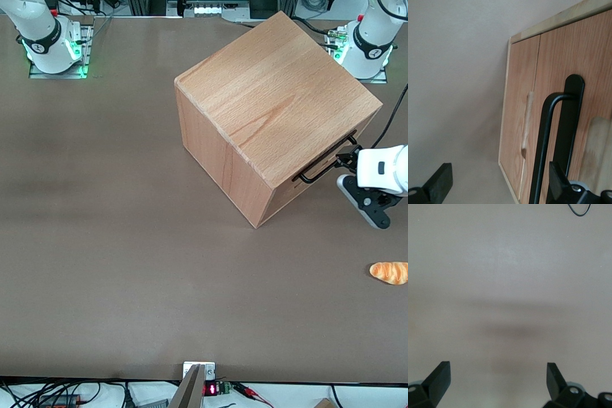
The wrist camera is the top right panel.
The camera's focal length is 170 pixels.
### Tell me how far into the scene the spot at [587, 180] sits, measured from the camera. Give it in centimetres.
16.1 centimetres from the camera.

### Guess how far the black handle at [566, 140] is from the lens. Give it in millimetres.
About 186 millimetres.

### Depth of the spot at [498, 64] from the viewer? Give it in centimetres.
About 40.7 centimetres from the camera.

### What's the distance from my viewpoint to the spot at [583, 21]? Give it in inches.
Estimated at 7.0 inches.

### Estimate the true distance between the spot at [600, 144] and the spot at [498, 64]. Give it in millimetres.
The distance is about 310 millimetres.

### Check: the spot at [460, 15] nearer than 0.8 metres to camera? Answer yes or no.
Yes.

